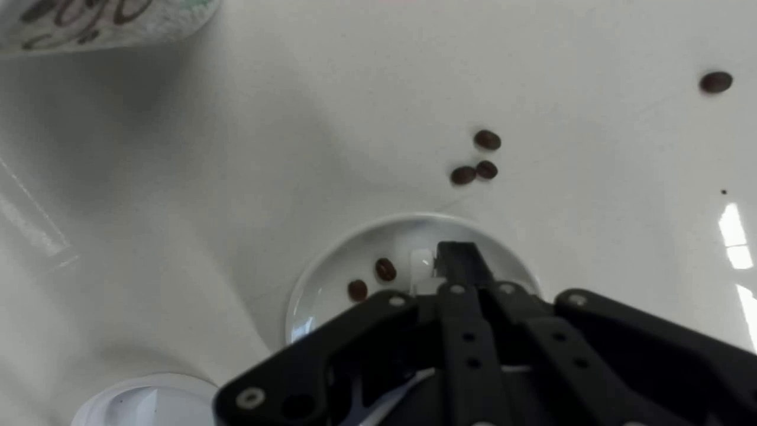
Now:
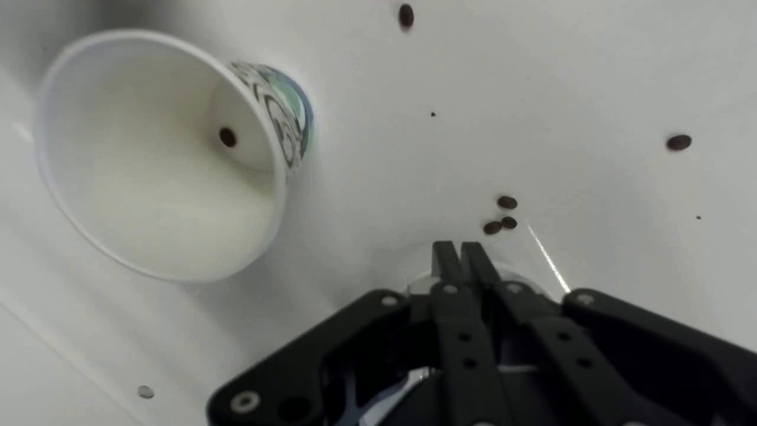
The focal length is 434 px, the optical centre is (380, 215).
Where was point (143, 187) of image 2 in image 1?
out of view
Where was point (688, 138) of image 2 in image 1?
[729, 77]
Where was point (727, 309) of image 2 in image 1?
[737, 318]
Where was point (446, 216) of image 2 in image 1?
[402, 152]
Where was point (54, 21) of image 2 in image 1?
out of view
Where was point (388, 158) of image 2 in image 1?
[331, 53]
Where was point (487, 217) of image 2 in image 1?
[457, 160]
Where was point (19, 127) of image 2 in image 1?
out of view
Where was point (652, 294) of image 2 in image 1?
[652, 291]
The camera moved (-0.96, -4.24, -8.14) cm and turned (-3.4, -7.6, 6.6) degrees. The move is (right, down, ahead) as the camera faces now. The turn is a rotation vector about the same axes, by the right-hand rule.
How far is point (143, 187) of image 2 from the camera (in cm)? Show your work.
In image 1: out of view, so can't triangulate
Depth ≈ 17.6 cm
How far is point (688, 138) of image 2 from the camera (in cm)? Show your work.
In image 1: (729, 77)
Lens distortion: small
Without the rotation = (729, 77) rotated by (3.4, 7.6, -6.6) degrees = (823, -21)
Disparity in y = -21 - 138 = -159 px
Pixels from centre = -21 - 215 = -236 px
Depth = (focal length * move down - pixels from centre * move ahead) / disparity = (434 * (-4.24) - (-236) * (-8.14)) / (-159) = (-1840.16 - 1921.04) / (-159) = -3761.2 / (-159) = 23.7 cm
